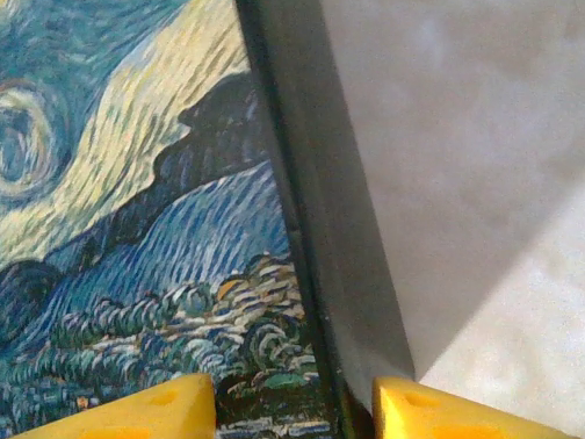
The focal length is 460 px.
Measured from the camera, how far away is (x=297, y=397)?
8.8cm

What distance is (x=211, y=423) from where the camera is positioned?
0.092 meters

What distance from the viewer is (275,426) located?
0.294ft

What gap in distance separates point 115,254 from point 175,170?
26mm

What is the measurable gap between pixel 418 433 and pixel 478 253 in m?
0.100

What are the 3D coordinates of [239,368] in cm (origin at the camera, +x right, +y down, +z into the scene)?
(-1.1, 3.1, 9.3)

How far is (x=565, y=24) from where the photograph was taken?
149 mm

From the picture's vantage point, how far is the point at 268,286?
0.091m

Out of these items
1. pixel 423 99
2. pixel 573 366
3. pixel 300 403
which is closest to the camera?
pixel 300 403

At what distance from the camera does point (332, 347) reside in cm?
8.7

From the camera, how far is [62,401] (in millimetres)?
112

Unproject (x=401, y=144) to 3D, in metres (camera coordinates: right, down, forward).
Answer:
(0.040, -0.027, 0.168)

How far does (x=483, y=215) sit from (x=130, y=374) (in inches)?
4.73

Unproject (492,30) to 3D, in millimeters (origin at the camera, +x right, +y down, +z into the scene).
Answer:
(69, -65, 158)

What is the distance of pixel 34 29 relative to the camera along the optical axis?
119 millimetres

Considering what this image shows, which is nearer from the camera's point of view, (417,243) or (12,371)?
(12,371)

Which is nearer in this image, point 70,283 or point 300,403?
point 300,403

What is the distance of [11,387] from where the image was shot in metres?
0.119

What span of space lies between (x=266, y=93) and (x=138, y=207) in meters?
0.039

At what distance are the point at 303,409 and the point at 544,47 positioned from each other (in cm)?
14.0

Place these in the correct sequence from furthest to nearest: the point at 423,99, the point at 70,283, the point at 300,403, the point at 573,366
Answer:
the point at 423,99 > the point at 573,366 > the point at 70,283 > the point at 300,403

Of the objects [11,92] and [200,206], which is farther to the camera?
[11,92]

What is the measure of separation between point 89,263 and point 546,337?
13.8cm
